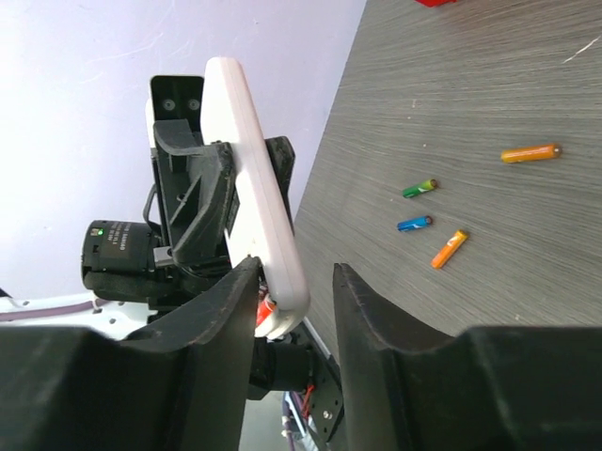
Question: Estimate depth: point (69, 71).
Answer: approx. 572 millimeters

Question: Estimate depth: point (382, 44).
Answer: approx. 540 millimeters

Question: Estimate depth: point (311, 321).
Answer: approx. 547 millimeters

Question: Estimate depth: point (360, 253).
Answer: approx. 469 millimeters

